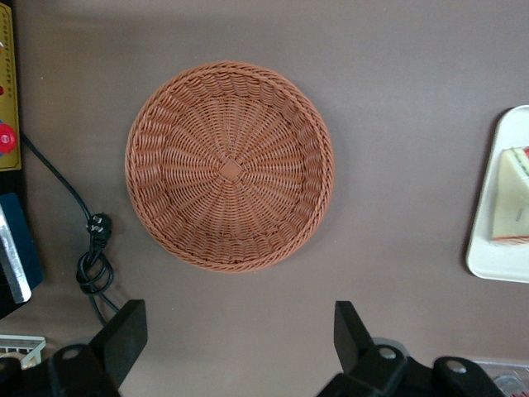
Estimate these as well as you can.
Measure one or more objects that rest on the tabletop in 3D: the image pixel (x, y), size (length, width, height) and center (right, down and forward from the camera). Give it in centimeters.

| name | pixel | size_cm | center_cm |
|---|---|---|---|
| round wicker basket | [230, 166] | [28.2, 28.2, 5.9] | [-5.0, -4.0, 47.3] |

